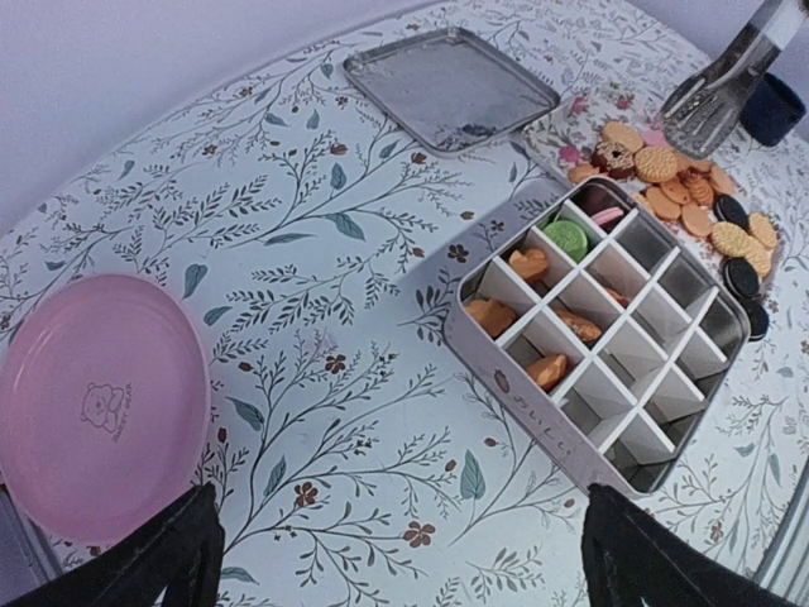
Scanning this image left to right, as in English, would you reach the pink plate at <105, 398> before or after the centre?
before
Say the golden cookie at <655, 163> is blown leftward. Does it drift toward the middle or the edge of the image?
the middle
